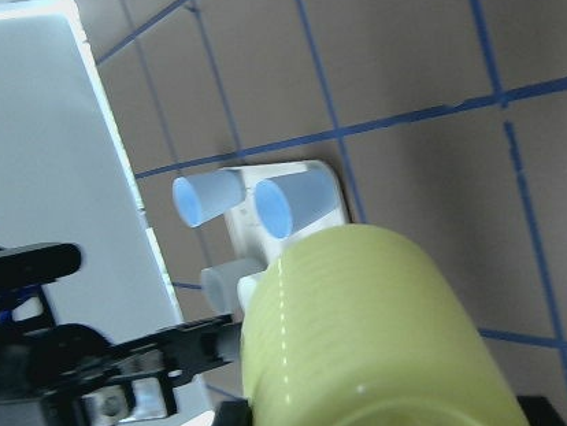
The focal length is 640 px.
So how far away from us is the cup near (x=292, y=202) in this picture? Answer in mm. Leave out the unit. 738
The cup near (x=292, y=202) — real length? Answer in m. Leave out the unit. 0.102
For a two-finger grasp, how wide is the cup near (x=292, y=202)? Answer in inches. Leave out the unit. 2.6
